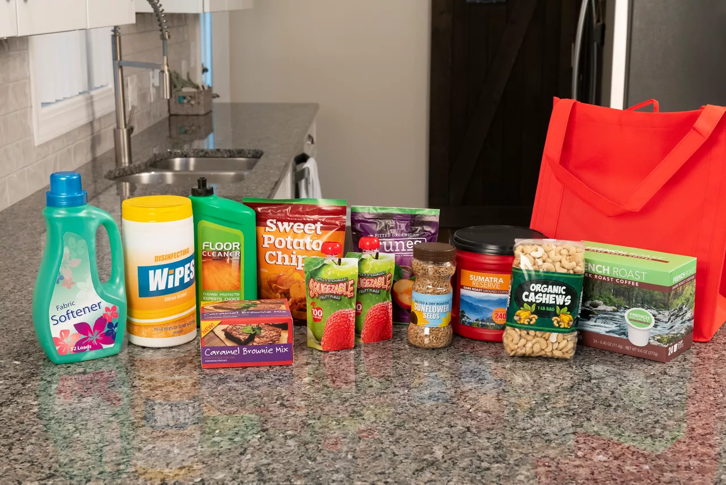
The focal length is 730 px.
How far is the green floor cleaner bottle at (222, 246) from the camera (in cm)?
110.8
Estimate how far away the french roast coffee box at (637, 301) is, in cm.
104.3
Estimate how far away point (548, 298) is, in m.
1.03
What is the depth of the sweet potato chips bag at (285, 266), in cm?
112.9
